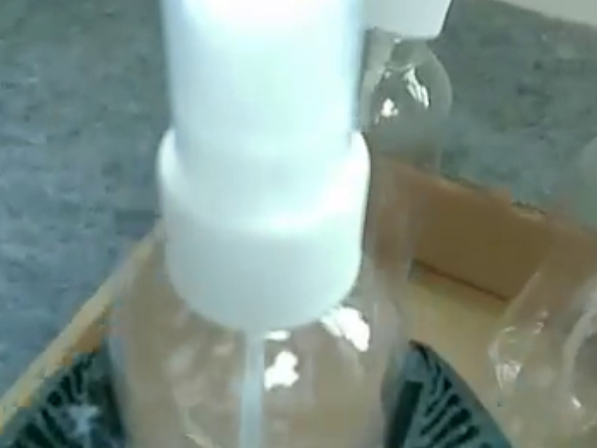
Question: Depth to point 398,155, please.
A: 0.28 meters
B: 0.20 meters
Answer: B

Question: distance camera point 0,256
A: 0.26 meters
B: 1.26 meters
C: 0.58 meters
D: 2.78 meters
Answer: A

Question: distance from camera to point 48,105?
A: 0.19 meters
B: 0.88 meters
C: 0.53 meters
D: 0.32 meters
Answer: D

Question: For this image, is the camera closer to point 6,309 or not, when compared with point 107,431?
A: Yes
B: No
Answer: B

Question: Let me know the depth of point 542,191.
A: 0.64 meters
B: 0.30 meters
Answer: B

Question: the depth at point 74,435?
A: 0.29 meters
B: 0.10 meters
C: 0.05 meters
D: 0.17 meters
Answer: B

